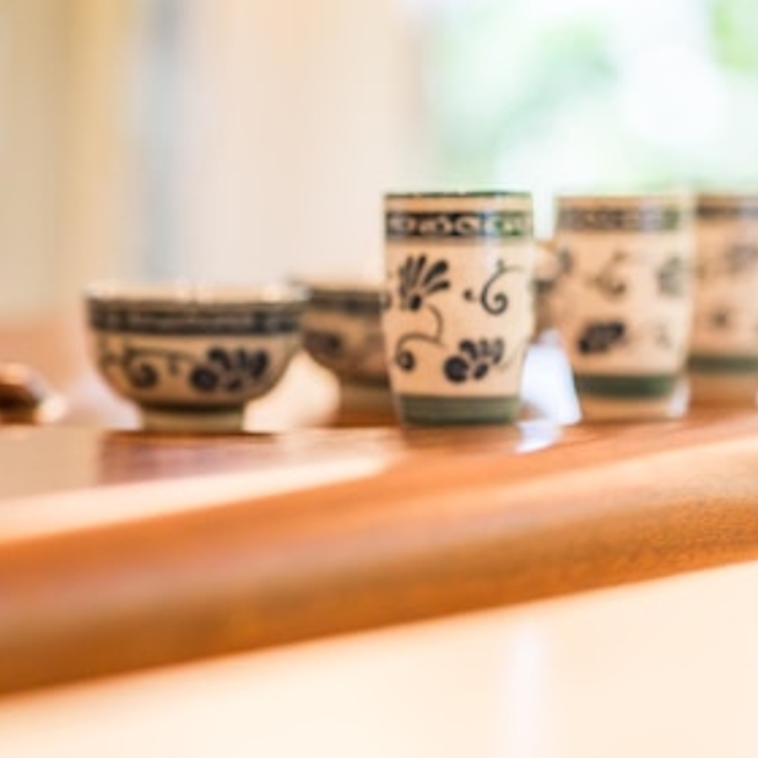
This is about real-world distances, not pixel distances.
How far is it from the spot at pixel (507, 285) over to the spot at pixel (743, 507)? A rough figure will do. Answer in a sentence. The segment joining the spot at pixel (507, 285) and the spot at pixel (743, 507) has a length of 9 cm.
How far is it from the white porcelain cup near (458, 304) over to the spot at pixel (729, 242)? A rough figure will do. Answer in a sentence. The segment joining the white porcelain cup near (458, 304) and the spot at pixel (729, 242) has a length of 21 cm.
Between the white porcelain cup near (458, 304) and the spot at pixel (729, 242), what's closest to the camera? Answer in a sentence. Of the two, the white porcelain cup near (458, 304) and the spot at pixel (729, 242), the one nearest the camera is the white porcelain cup near (458, 304).
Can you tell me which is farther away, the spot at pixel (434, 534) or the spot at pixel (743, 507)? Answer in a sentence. Given the spot at pixel (434, 534) and the spot at pixel (743, 507), the farther one from the lens is the spot at pixel (743, 507).
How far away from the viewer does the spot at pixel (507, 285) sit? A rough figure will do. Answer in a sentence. In this image, the depth of the spot at pixel (507, 285) is roughly 73 cm.
